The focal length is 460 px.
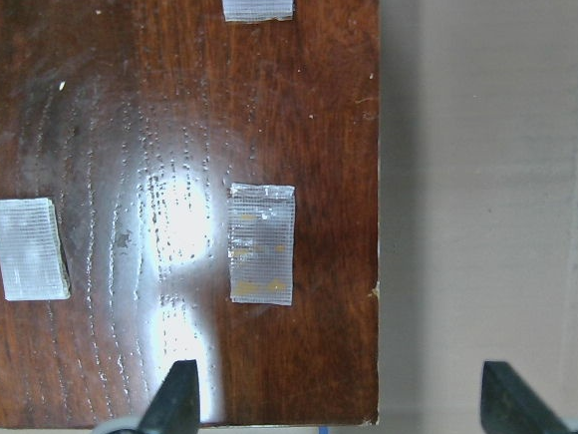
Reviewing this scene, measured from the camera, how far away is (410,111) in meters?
0.416

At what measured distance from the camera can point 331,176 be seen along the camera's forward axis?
223mm

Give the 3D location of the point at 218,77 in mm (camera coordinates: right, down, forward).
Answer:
(-33, -65, 217)

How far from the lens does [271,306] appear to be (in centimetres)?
23.6

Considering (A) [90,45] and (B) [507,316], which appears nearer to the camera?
(A) [90,45]

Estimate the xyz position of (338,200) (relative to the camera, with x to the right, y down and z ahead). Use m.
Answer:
(0.024, -0.008, 0.225)

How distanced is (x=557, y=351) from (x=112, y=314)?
0.421 metres

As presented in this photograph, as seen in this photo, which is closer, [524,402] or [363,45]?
[524,402]

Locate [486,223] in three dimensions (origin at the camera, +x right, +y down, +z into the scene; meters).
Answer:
(0.185, 0.007, 0.430)

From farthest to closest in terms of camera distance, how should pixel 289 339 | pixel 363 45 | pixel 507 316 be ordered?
pixel 507 316 → pixel 289 339 → pixel 363 45

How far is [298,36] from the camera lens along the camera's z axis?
0.212 m

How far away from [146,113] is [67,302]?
0.106m

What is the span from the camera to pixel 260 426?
251 millimetres

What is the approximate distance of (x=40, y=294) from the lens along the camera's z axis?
0.237 metres

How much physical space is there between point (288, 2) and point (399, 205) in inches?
10.17

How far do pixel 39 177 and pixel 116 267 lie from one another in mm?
57

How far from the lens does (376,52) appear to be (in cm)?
21.2

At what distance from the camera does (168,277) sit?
235 mm

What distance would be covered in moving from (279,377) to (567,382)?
361 mm

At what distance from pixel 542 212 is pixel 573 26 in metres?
0.163

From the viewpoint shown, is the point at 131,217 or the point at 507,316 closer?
the point at 131,217

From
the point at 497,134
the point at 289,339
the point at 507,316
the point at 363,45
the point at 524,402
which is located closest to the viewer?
the point at 524,402

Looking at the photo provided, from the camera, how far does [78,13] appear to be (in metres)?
0.213
